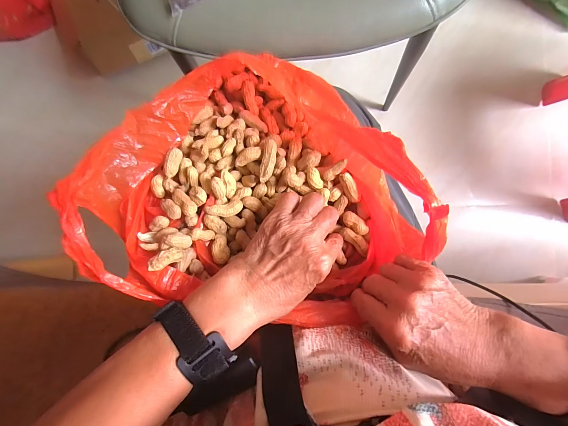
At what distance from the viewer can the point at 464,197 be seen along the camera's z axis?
747mm

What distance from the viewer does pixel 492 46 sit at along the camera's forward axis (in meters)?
0.749

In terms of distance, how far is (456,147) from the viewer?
2.483 ft

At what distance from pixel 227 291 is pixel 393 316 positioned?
134 mm

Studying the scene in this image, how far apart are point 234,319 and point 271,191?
14.1 centimetres

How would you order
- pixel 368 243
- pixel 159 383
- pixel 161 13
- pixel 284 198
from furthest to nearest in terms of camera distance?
pixel 161 13, pixel 368 243, pixel 284 198, pixel 159 383

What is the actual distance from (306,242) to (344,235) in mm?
78

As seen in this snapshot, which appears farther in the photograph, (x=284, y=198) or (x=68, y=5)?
(x=68, y=5)

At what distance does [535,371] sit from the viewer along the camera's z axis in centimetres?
20.0

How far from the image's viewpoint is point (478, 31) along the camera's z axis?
2.449ft

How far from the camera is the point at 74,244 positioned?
197 mm

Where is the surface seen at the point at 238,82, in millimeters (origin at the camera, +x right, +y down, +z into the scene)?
(-51, -144, 323)

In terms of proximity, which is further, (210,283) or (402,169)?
(210,283)

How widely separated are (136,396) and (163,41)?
15.71 inches

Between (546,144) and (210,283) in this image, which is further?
(546,144)

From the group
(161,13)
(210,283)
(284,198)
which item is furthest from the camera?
(161,13)

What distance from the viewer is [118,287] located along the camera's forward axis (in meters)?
0.230

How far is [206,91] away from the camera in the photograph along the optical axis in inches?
11.78

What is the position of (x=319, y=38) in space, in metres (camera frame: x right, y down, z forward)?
(0.049, -0.236, 0.396)

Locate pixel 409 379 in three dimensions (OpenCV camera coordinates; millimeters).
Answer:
(100, 133, 233)

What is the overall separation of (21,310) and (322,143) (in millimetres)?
542

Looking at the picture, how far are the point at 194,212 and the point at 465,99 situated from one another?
793mm

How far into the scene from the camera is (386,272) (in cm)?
27.4
